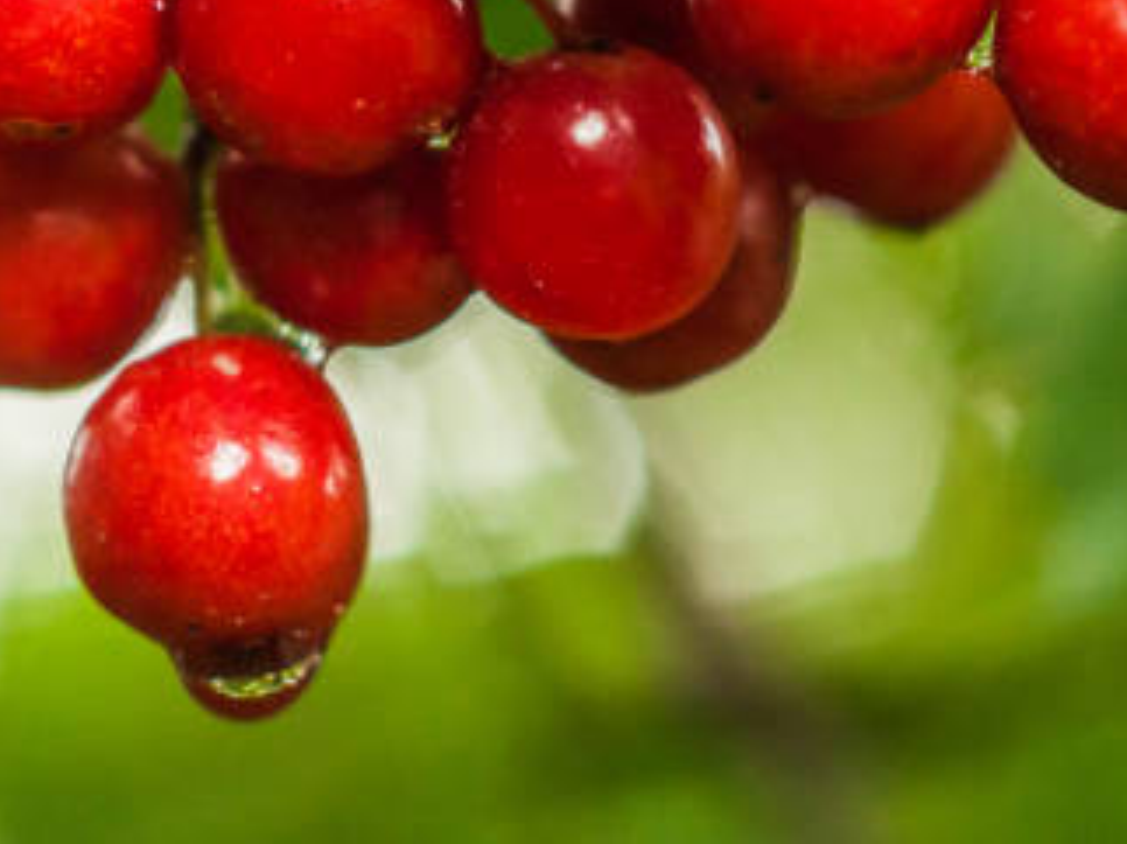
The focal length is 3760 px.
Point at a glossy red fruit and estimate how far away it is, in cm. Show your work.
Location: (222, 506)
Edge pixels: (183, 341), (260, 684)
Span in the image = √((260 - 183)² + (684 - 341)²) = 352 px
Actual span ≈ 1.1 cm
Distance from the camera = focal length × actual span / span in the image = 3760 × 1.1 / 352 = 11.8 cm
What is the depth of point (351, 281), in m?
0.118
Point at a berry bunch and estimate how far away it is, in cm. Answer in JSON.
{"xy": [404, 89], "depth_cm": 11.2}
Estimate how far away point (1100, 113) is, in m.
0.106
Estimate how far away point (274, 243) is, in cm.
12.0
